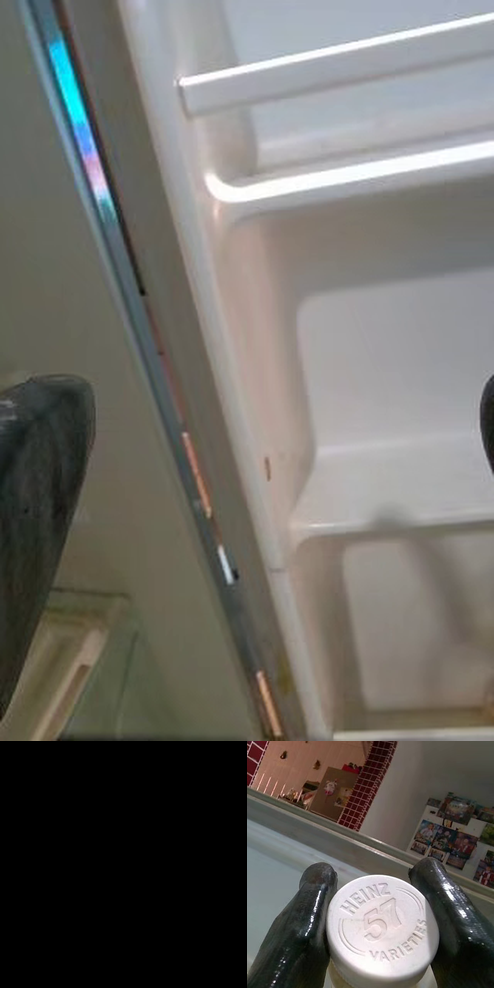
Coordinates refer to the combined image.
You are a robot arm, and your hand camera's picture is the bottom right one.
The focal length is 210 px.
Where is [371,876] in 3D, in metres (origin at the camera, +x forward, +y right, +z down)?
(0.078, 0.000, 0.004)

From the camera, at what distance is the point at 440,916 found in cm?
6.9

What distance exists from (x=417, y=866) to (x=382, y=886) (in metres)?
0.03

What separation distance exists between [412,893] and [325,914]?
1.24 inches

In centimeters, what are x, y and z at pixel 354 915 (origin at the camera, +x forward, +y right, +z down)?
(6.9, -0.5, 1.7)

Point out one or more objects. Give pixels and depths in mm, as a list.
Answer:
- white Heinz cap (379, 928): 68 mm

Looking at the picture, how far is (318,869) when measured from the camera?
3.24 inches

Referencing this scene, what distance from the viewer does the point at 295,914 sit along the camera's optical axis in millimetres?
62

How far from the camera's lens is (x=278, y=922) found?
0.201 feet

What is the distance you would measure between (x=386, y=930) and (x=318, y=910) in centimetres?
2.3

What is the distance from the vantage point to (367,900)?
0.238ft

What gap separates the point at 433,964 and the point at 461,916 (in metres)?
0.02

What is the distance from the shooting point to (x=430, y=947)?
66 millimetres

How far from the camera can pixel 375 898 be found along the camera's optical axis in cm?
7.3

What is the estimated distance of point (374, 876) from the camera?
7.8 cm
